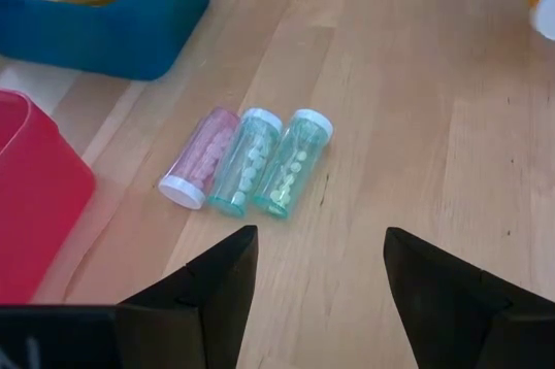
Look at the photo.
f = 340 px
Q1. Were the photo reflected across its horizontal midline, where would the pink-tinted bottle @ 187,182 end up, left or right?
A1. left

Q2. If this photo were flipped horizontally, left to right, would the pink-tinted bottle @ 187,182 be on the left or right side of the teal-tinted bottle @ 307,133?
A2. right

